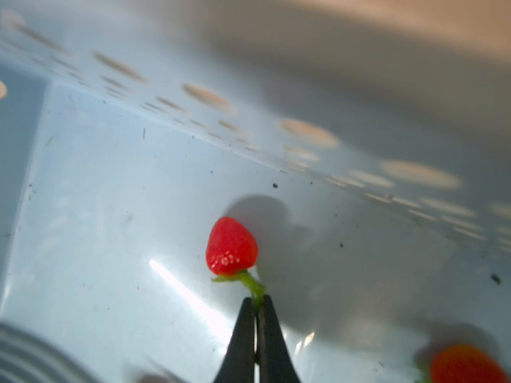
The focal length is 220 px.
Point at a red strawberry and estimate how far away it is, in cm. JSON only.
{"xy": [232, 251], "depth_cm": 8.6}
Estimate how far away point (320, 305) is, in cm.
9.7
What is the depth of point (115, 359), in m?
0.114
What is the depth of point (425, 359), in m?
0.091
